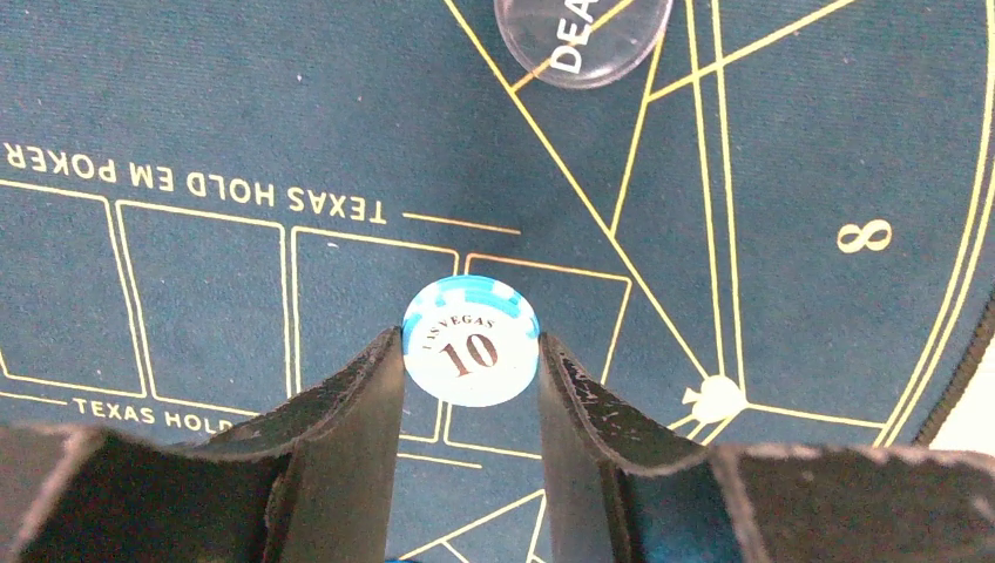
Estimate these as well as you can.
**Question:** Do you know how far the fingertips are from the whitish poker chip?
**Answer:** 1.4 cm

